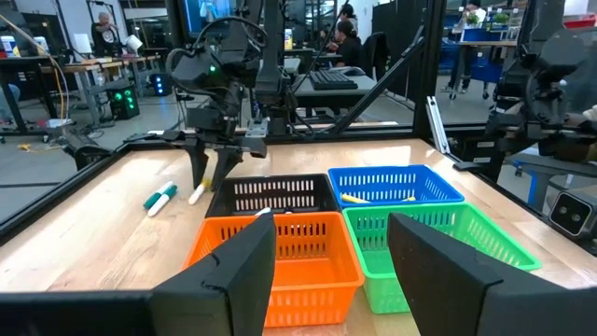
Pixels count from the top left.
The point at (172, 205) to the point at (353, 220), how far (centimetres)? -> 29.6 cm
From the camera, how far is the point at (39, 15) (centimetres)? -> 344.0 cm
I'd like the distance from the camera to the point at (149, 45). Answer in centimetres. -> 400.9 cm
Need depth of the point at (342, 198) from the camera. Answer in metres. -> 0.430 m
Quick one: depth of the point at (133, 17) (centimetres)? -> 390.0 cm
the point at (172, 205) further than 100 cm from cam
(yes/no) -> No
